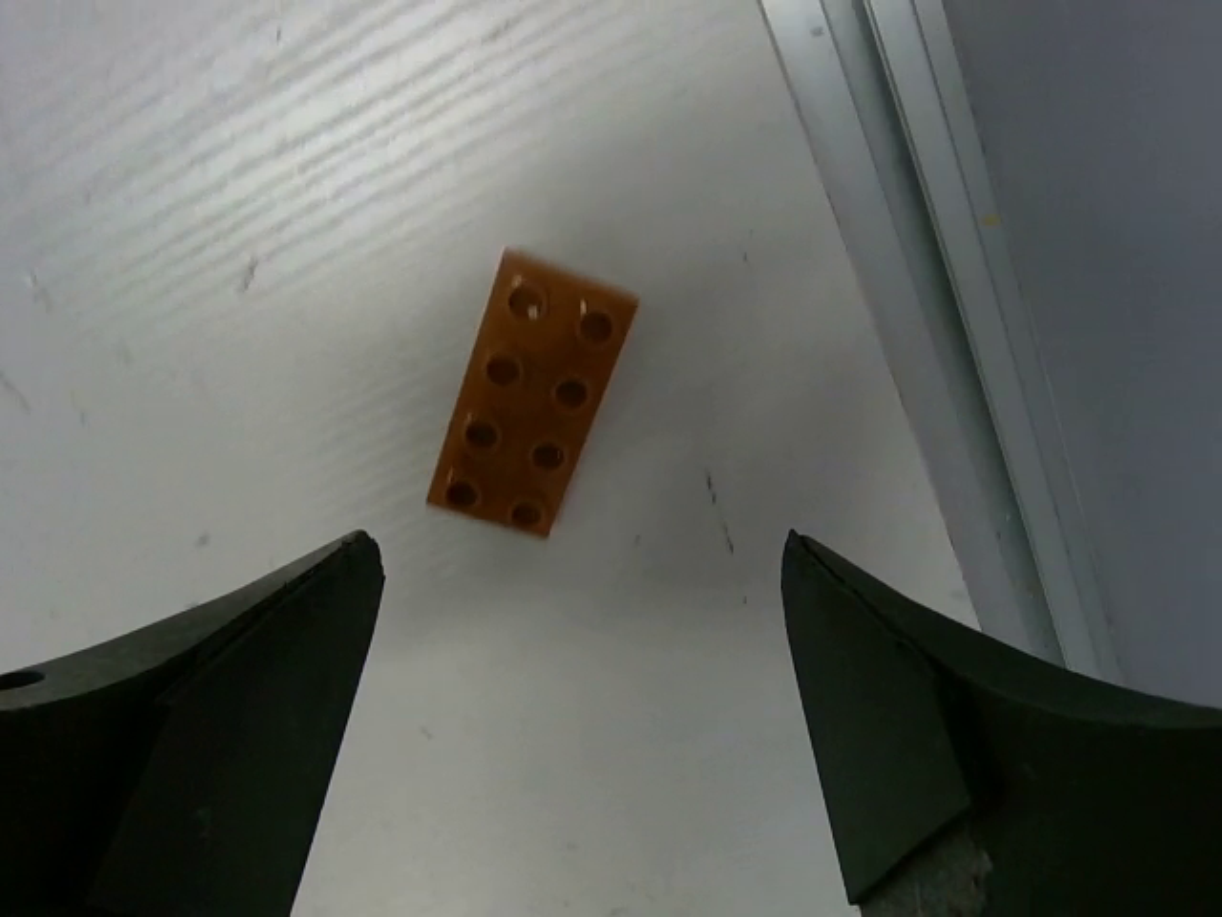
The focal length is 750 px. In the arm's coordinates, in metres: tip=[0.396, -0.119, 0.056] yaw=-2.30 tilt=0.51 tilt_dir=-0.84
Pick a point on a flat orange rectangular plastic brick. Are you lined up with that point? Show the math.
Flat orange rectangular plastic brick: pixel (533, 394)
Where the gripper would land: (577, 482)
Gap right in the picture ~ -0.009 m
Gap up in the picture ~ 0.022 m
Picture right, in the arm's axes = (cos(yaw), sin(yaw)) = (cos(-2.30), sin(-2.30)) = (-0.666, -0.746)
Picture up, in the arm's axes = (-sin(yaw), cos(yaw)) = (0.746, -0.666)
Move = gap right * picture right + gap up * picture up = -0.009 * (-0.666, -0.746) + 0.022 * (0.746, -0.666) = (0.022, -0.008) m
Target = tip + move = (0.396, -0.119) + (0.022, -0.008) = (0.418, -0.127) m
Length of the move = sqrt(0.022**2 + (-0.008)**2) = 0.023 m
Lined up (within 0.02 m)? 0.023 >= 0.02, so no
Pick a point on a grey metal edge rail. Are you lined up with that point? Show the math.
Grey metal edge rail: pixel (917, 232)
Where the gripper would land: (577, 482)
Gap right in the picture ~ 0.083 m
Gap up in the picture ~ 0.058 m
Picture right, in the arm's axes = (cos(yaw), sin(yaw)) = (cos(-2.30), sin(-2.30)) = (-0.666, -0.746)
Picture up, in the arm's axes = (-sin(yaw), cos(yaw)) = (0.746, -0.666)
Move = gap right * picture right + gap up * picture up = 0.083 * (-0.666, -0.746) + 0.058 * (0.746, -0.666) = (-0.012, -0.101) m
Target = tip + move = (0.396, -0.119) + (-0.012, -0.101) = (0.384, -0.220) m
Length of the move = sqrt((-0.012)**2 + (-0.101)**2) = 0.102 m
Lined up (within 0.02 m)? 0.102 >= 0.02, so no
